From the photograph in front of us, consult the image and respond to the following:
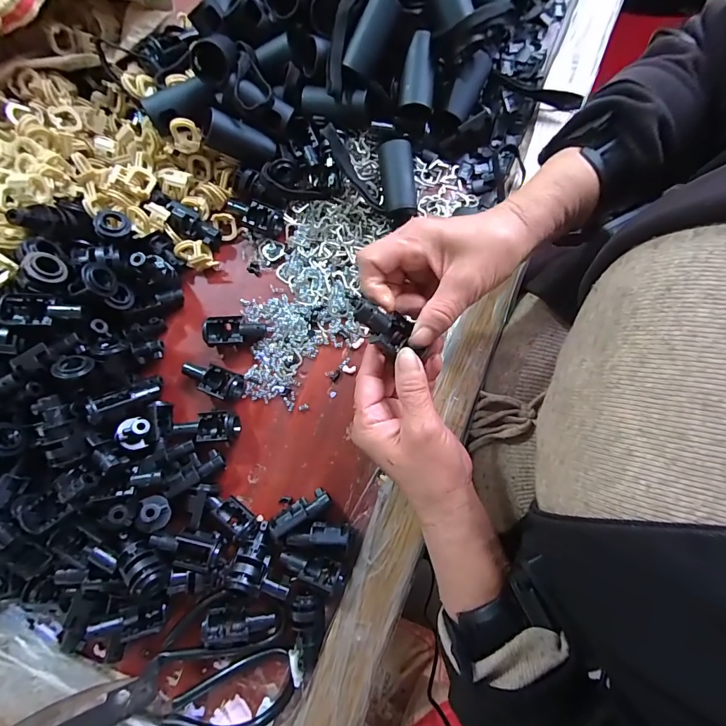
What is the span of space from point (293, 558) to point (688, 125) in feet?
1.295

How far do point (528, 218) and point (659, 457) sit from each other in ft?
0.518

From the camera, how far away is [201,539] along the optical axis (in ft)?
0.979

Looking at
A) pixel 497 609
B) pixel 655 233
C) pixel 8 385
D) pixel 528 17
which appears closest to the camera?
pixel 655 233

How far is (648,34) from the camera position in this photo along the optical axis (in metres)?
0.686

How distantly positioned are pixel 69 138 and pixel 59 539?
1.125 ft

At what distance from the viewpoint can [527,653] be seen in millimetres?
220

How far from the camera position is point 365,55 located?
0.334m

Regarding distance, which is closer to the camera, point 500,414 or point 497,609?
point 497,609

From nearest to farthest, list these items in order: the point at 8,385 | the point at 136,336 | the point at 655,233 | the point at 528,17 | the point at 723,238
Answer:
the point at 723,238 → the point at 655,233 → the point at 8,385 → the point at 136,336 → the point at 528,17

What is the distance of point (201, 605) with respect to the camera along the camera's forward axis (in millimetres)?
304

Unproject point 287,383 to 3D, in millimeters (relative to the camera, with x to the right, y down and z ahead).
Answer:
(-68, 19, 352)

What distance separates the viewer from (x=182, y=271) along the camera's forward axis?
1.219ft

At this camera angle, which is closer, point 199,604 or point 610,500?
point 610,500

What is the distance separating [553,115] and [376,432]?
1.190 feet

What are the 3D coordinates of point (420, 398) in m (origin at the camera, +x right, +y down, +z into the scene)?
(0.035, 0.021, 0.236)

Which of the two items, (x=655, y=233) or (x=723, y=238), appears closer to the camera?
(x=723, y=238)

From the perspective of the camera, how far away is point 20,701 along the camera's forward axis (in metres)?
0.280

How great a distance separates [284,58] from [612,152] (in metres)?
0.298

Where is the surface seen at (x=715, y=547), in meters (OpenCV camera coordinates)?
(0.113, 0.059, 0.125)

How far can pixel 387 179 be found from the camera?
1.180 ft

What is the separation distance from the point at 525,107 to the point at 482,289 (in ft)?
0.883

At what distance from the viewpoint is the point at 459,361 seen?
337 millimetres
